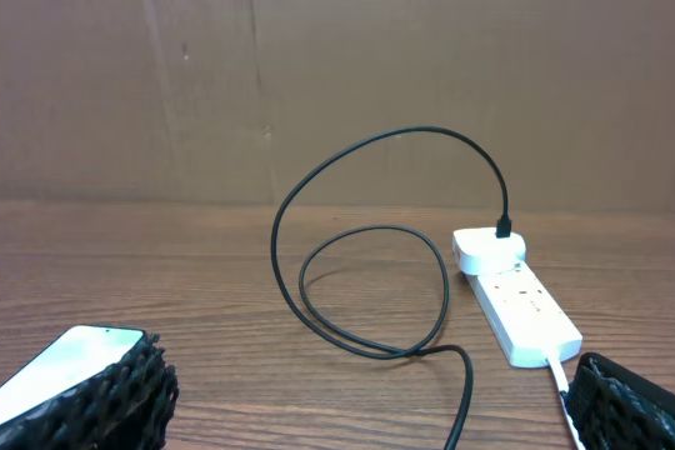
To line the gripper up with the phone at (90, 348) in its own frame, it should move 246 mm left and 168 mm down.
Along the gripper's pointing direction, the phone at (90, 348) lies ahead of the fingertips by 194 mm.
